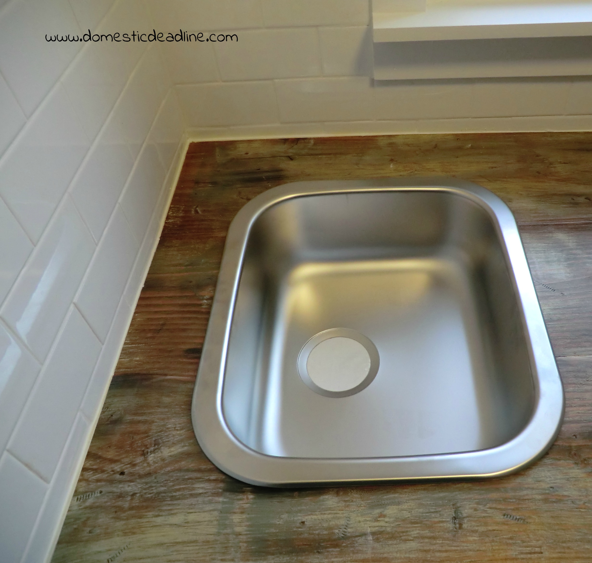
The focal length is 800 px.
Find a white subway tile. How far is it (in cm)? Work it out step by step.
Pixel: (55, 398)
Endpoints: (31, 466), (84, 320)
Size in pixels = √((84 − 31)² + (466 − 320)²) = 155 px
Actual size ≈ 14.5 cm
Depth = focal length × actual size / size in pixels = 800 × 14.5 / 155 = 74.8 cm
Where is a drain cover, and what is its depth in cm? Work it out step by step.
Pixel: (338, 362)
Endpoints: (298, 367), (378, 358)
Size in pixels = √((378 − 298)² + (367 − 358)²) = 81 px
Actual size ≈ 9.9 cm
Depth = focal length × actual size / size in pixels = 800 × 9.9 / 81 = 97.8 cm
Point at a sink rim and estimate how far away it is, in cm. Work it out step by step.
Pixel: (372, 467)
Endpoints: (200, 373), (552, 355)
Size in pixels = √((552 − 200)² + (373 − 355)²) = 352 px
Actual size ≈ 34.7 cm
Depth = focal length × actual size / size in pixels = 800 × 34.7 / 352 = 78.9 cm
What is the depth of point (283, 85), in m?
1.078
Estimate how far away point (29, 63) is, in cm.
74.2
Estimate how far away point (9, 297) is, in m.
0.700
